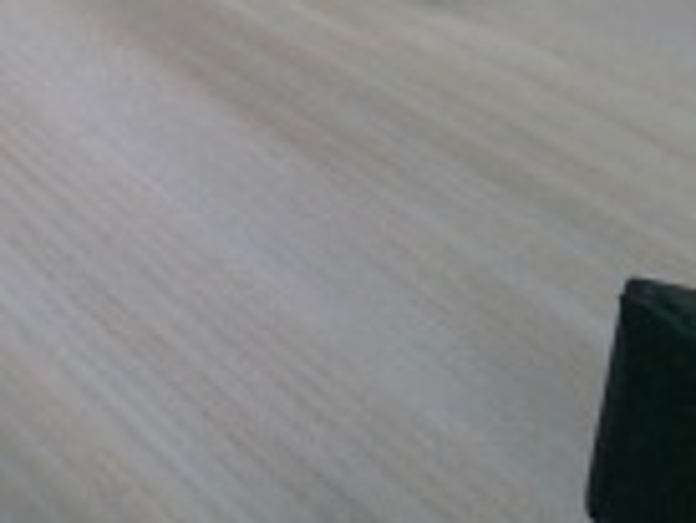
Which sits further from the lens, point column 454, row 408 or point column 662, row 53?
point column 662, row 53

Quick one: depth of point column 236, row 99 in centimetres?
16.5

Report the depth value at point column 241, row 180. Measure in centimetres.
15.8

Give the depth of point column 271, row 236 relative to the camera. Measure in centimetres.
15.4

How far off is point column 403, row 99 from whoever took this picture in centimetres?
16.7

